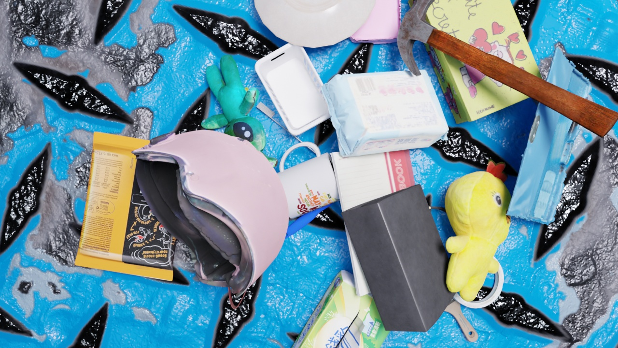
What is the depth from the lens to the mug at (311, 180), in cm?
68.2
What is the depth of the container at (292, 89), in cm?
69.4
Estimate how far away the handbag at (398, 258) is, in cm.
65.3
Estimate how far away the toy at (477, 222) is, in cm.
65.5
